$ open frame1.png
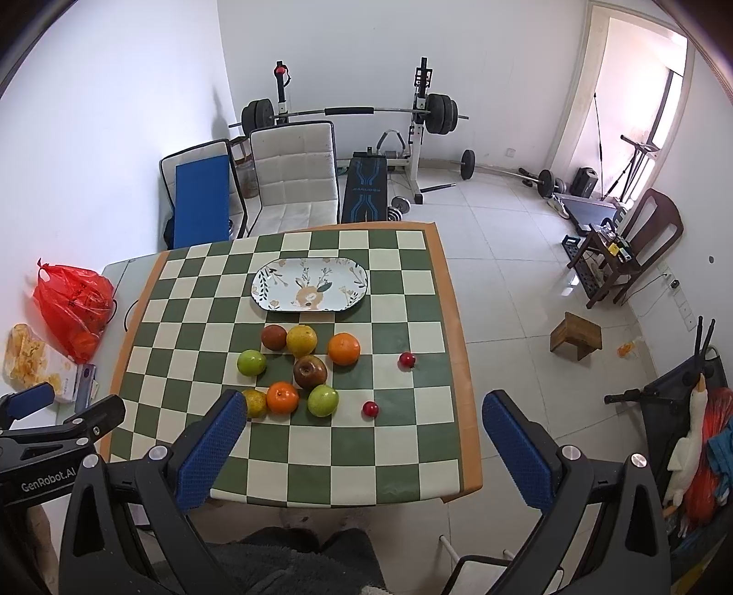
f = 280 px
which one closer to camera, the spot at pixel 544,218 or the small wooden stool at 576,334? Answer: The small wooden stool at 576,334
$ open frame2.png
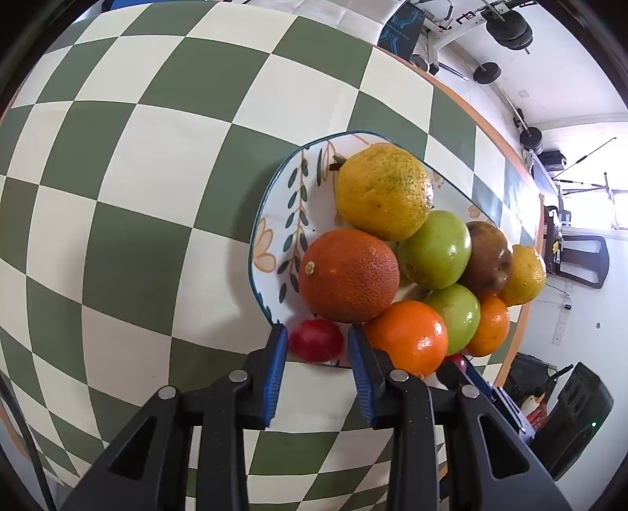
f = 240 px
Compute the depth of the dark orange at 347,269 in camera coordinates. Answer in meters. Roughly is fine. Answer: Approximately 0.1 meters
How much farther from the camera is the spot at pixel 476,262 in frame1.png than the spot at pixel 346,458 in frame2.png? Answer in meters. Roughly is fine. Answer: 1.5 meters
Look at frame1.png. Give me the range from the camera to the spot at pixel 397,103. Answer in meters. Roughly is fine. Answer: Approximately 1.8 meters
